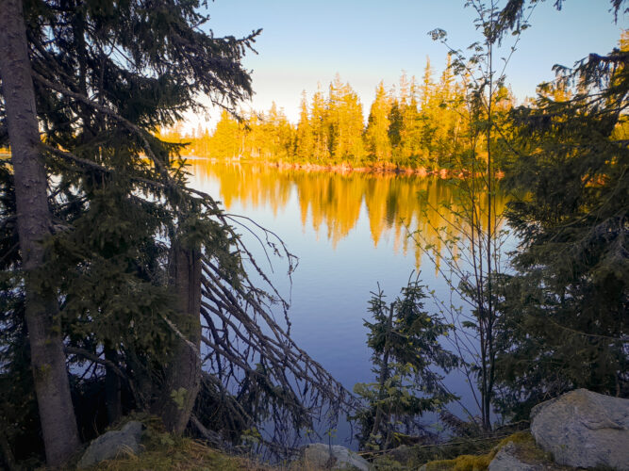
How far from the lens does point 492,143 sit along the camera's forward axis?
5879 millimetres

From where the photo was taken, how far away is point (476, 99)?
582 centimetres

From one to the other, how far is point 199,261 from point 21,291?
6.65 ft

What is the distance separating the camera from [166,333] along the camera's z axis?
346 cm

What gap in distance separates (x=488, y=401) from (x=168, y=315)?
489 cm

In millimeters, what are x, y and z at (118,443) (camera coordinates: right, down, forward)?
(-1924, 2039, 3740)

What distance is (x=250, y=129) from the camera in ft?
17.2

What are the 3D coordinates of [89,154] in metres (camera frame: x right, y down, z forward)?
(-2.22, -0.80, 3.76)

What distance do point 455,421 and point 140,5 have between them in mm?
7732

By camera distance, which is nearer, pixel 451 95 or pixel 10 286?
pixel 10 286

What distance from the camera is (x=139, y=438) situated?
3.91 m

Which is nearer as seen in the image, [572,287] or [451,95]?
[572,287]

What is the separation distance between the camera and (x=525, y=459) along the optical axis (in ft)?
10.5

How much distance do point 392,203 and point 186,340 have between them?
25802 mm

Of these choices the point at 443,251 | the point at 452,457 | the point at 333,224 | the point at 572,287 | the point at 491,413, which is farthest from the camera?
the point at 333,224

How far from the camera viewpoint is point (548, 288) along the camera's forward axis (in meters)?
4.58

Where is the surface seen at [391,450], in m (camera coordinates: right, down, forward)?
(1.01, 2.80, 4.96)

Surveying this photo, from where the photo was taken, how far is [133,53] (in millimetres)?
4504

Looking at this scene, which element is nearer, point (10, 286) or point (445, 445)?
point (10, 286)

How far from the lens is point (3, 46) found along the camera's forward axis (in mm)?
3473

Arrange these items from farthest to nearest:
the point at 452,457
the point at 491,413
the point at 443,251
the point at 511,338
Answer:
the point at 443,251, the point at 491,413, the point at 511,338, the point at 452,457

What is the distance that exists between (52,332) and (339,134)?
210 ft

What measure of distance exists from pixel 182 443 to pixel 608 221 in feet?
17.6
